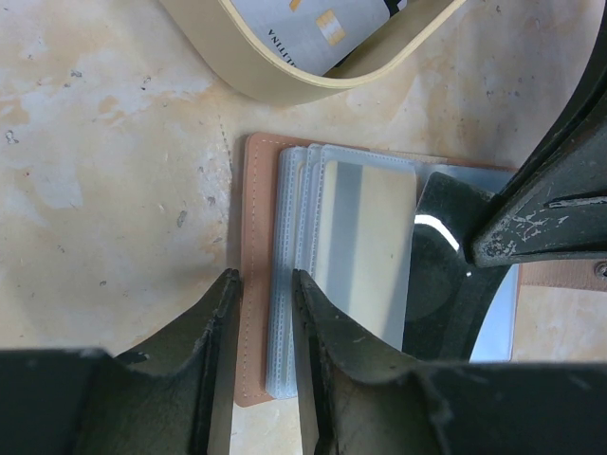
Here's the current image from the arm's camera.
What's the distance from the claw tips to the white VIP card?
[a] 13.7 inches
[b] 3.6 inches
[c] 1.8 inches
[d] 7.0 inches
b
